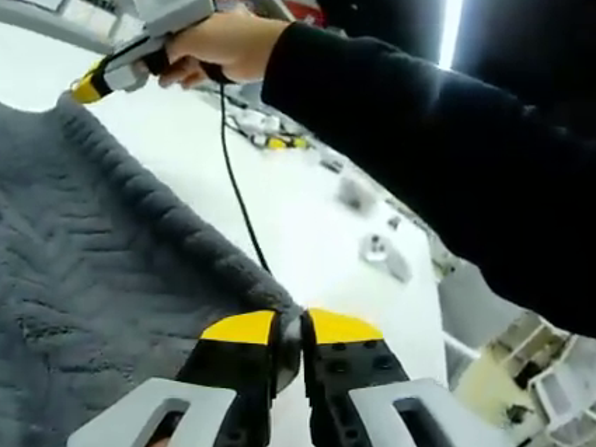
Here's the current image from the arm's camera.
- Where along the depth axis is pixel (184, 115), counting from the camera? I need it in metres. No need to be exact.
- 0.68 m from the camera.
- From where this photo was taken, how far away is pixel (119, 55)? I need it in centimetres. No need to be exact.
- Somewhere near 23 cm.
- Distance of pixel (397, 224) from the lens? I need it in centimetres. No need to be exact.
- Maybe 106 cm.
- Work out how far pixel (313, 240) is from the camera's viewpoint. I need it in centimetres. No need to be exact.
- Depth: 48 cm.
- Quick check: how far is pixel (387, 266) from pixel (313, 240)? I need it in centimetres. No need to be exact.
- About 18 cm, straight-line.
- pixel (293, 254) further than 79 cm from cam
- no
